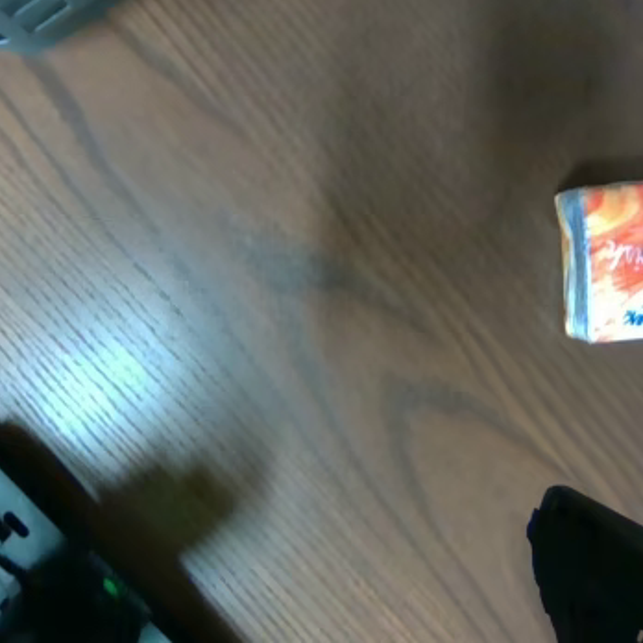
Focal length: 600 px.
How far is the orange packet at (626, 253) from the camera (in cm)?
27.7
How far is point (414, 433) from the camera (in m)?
0.314
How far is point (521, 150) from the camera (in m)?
0.301
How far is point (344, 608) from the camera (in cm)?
32.3
